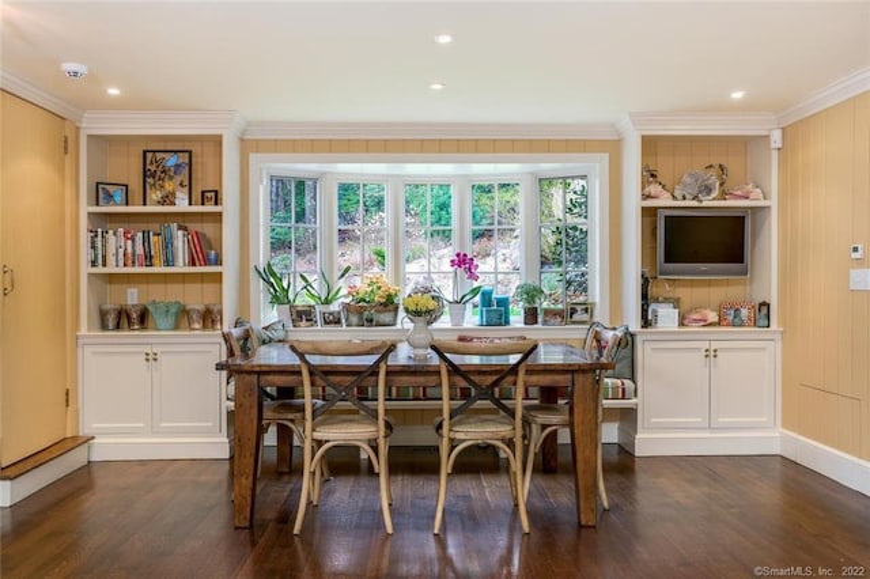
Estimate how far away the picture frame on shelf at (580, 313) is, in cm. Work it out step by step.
Edges: (567, 313), (593, 313)
True span ≈ 20.3 cm
Span in pixels = 593 - 567 = 26 px
Focal length ≈ 650 px
Depth = focal length · true span / span in pixels = 650 · 20.3 / 26 = 507.5 cm
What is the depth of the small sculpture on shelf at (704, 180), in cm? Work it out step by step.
Edges: (675, 185), (725, 185)
True span ≈ 35.7 cm
Span in pixels = 725 - 675 = 50 px
Depth = focal length · true span / span in pixels = 650 · 35.7 / 50 = 464.1 cm
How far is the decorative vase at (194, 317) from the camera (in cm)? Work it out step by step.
Edges: (194, 303), (194, 330)
True span ≈ 18.6 cm
Span in pixels = 330 - 303 = 27 px
Depth = focal length · true span / span in pixels = 650 · 18.6 / 27 = 447.8 cm
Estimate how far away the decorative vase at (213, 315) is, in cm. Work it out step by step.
Edges: (213, 303), (216, 330)
True span ≈ 19.3 cm
Span in pixels = √((216 - 213)² + (330 - 303)²) = 27 px
Depth = focal length · true span / span in pixels = 650 · 19.3 / 27 = 464.6 cm
